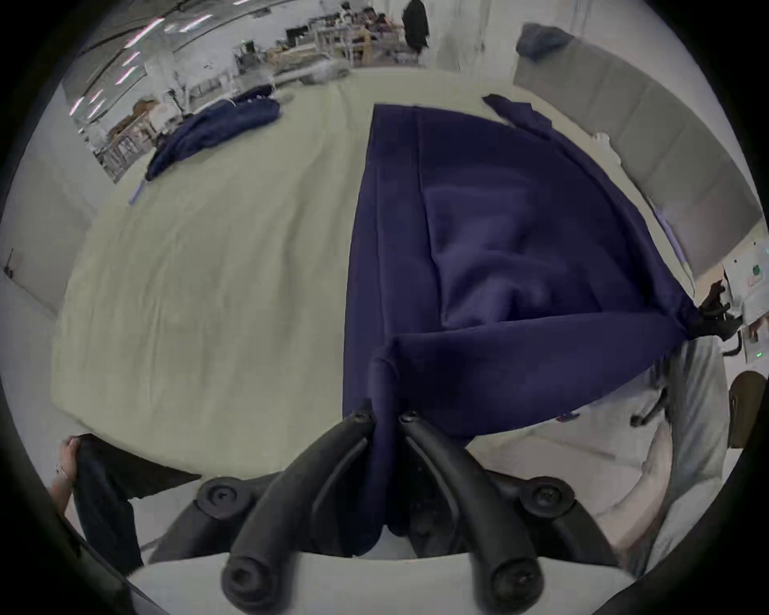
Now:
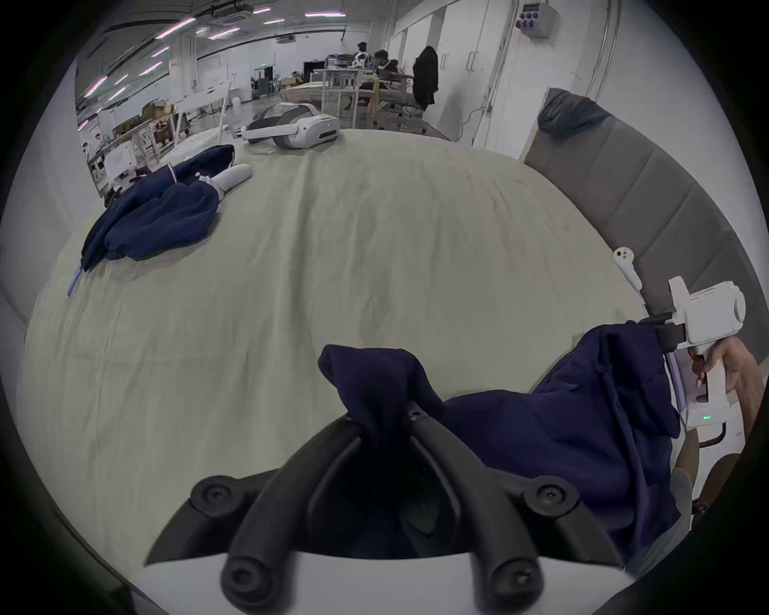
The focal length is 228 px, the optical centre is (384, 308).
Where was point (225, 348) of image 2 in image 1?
[311, 145]
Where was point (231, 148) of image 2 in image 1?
[269, 86]
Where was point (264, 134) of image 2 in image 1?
[291, 77]
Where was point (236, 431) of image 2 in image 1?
[322, 167]
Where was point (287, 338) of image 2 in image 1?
[350, 136]
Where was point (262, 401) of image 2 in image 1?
[339, 154]
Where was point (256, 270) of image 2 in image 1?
[322, 122]
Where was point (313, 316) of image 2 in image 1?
[363, 129]
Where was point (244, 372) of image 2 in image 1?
[326, 149]
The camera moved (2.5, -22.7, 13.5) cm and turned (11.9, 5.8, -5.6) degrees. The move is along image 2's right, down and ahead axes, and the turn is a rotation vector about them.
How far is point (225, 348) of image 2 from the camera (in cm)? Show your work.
Match in image 1: (311, 145)
Lens distortion: too large to triangulate
Depth ~ 16.8 cm
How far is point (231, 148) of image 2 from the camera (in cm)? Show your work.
Match in image 1: (269, 86)
Lens distortion: too large to triangulate
Depth ~ 34.3 cm
